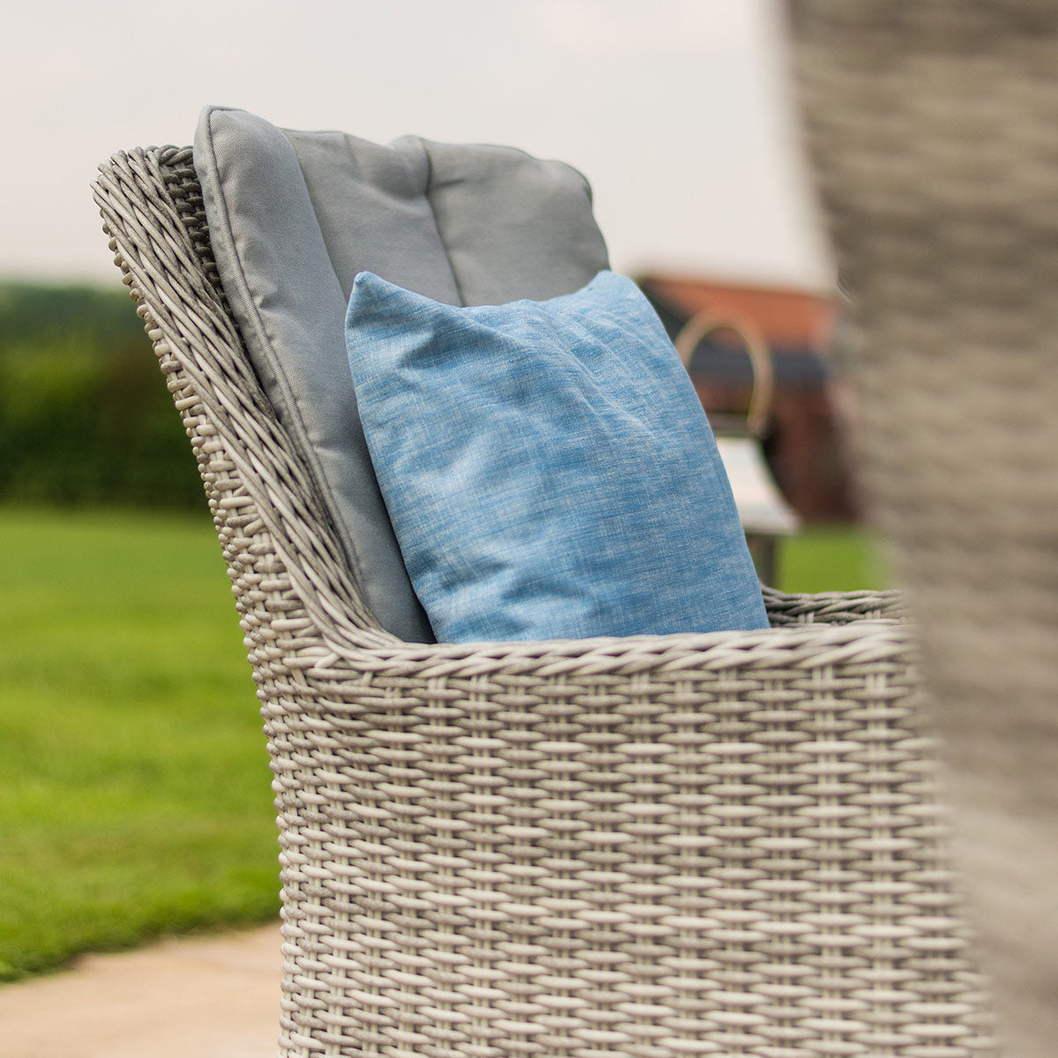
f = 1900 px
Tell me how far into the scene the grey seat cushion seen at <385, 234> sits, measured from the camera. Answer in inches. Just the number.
71.9

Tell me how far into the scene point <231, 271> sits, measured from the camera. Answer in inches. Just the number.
62.6

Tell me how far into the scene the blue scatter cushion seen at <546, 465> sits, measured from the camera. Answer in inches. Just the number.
61.1

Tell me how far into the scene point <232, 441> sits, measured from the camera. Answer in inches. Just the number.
59.7

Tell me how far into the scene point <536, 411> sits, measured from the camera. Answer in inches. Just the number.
62.0

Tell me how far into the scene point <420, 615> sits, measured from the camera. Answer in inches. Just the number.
62.2

